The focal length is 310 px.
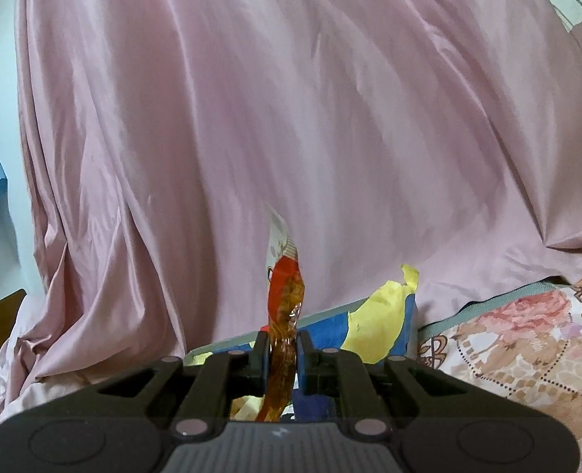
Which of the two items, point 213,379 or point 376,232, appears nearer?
point 213,379

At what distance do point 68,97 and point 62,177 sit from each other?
193mm

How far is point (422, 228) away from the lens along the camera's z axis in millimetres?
404

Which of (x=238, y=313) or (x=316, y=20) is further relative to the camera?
(x=238, y=313)

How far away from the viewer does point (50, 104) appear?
46.1cm

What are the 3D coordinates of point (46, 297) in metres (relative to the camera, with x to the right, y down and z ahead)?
(-0.497, 0.111, 0.463)

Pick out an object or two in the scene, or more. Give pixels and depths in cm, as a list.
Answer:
- floral bedspread (525, 350): 14.9 cm

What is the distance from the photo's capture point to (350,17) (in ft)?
1.064

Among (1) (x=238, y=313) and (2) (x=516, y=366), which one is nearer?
(2) (x=516, y=366)

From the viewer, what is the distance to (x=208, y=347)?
1.415ft

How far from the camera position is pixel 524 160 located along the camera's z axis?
326 mm

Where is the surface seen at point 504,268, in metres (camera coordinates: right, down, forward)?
(0.288, 0.036, 0.337)

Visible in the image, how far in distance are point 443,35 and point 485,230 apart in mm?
305

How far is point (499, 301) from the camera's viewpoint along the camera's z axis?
0.774 feet

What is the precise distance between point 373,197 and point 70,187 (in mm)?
561

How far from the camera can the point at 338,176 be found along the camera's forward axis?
15.36 inches

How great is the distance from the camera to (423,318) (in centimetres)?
30.4

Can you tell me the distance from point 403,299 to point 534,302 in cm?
12.9
